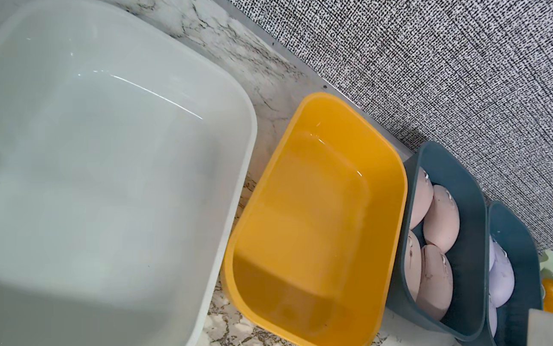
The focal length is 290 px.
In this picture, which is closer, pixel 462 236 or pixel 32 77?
pixel 32 77

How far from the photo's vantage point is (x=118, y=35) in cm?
26.9

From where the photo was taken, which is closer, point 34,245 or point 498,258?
point 34,245

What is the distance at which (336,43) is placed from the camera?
41.5 cm

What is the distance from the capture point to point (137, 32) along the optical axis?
266 mm

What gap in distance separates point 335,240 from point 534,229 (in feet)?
1.75

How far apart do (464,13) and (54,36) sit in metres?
0.40

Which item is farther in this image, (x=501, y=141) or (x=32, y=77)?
(x=501, y=141)

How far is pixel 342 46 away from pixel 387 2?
76 mm

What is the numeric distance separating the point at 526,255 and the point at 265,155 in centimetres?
47.6

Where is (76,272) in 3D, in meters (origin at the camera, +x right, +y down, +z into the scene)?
(-0.143, 0.071, 0.234)

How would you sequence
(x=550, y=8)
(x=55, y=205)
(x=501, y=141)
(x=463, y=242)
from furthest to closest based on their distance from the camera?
1. (x=501, y=141)
2. (x=463, y=242)
3. (x=550, y=8)
4. (x=55, y=205)

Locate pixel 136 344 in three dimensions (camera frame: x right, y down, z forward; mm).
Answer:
(-105, 124, 229)

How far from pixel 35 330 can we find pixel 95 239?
6.4cm

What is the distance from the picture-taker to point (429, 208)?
0.40 meters

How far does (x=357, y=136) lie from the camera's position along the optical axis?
344mm

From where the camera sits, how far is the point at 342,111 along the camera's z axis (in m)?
0.33

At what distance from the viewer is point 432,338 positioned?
344 millimetres

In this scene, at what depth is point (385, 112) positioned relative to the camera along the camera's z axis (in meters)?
0.46

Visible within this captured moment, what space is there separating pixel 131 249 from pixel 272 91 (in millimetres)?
226

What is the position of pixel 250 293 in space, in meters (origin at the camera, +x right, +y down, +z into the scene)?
(-0.023, 0.109, 0.273)

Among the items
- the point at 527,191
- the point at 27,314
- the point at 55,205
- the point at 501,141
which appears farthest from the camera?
the point at 527,191

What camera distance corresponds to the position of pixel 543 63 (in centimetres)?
32.6
